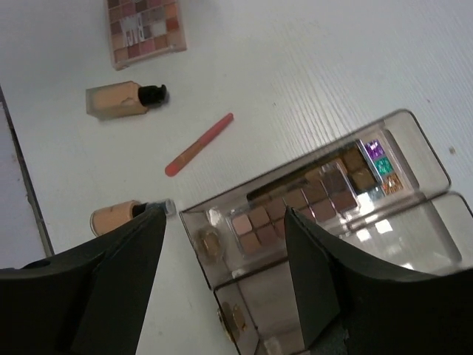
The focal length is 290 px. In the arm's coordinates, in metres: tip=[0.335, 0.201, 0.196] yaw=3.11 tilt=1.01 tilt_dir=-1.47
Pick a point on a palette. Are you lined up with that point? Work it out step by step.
Palette: at (145, 27)
Spot straight below the gripper: (261, 213)
Error right in the picture ≈ -0.150 m
Error up in the picture ≈ 0.235 m
Picture right, in the arm's axes = (cos(yaw), sin(yaw)) = (cos(3.11), sin(3.11)) = (-1.000, 0.032)
Picture up, in the arm's axes = (-sin(yaw), cos(yaw)) = (-0.032, -1.000)
Move = error right · picture right + error up · picture up = -0.150 · (-1.000, 0.032) + 0.235 · (-0.032, -1.000) = (0.142, -0.240) m
Target = tip + move = (0.335, 0.201) + (0.142, -0.240) = (0.477, -0.039) m
Length of the move = √(0.142² + (-0.240)²) = 0.279 m
Lined up (within 0.02 m)? 0.279 ≥ 0.02, so no
